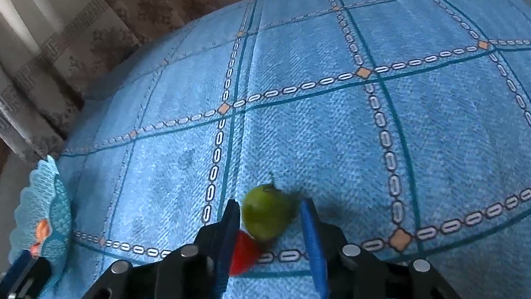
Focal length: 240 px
gripper opening for the green fruit: 30 mm
viewer distance to the blue cloth: 146 mm
